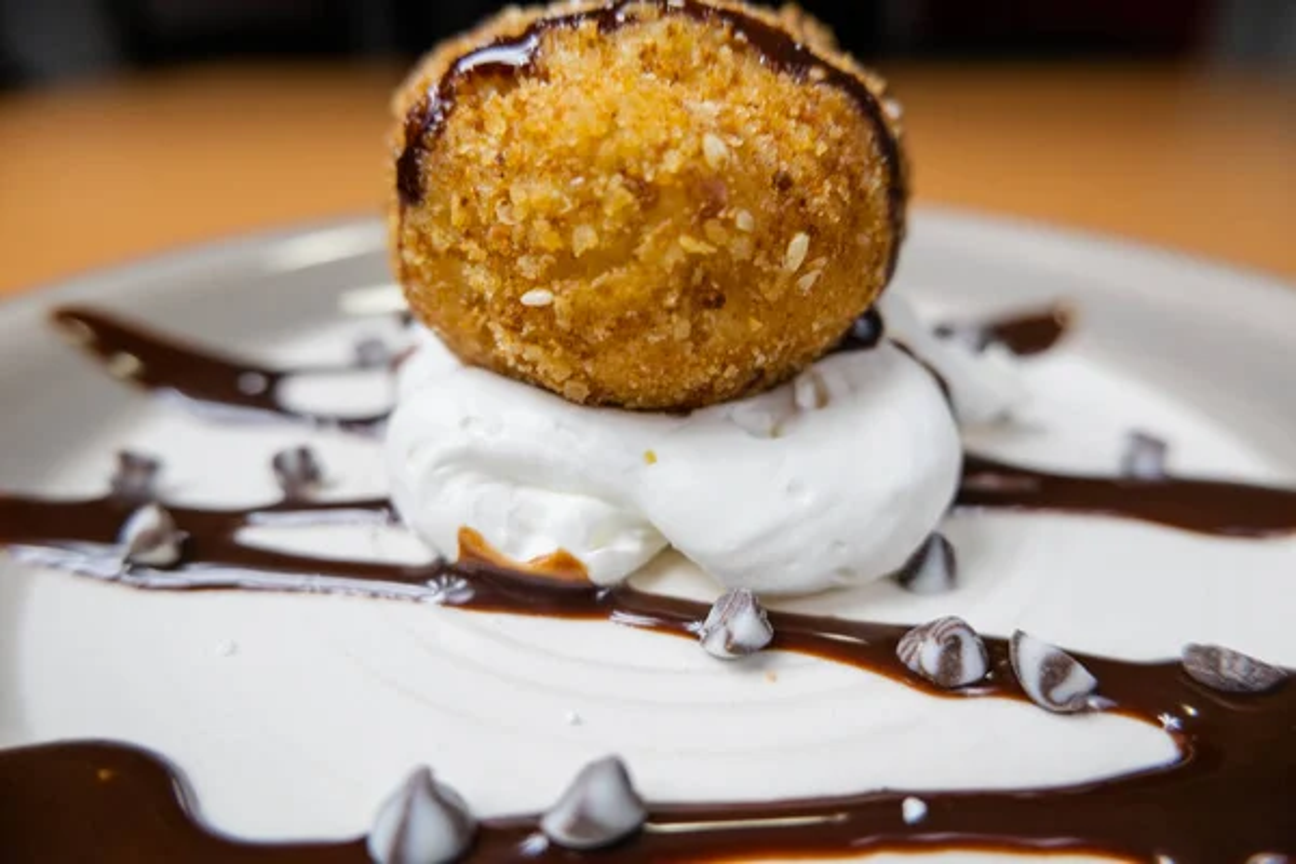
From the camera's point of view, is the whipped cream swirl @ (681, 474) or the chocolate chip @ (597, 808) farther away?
The whipped cream swirl
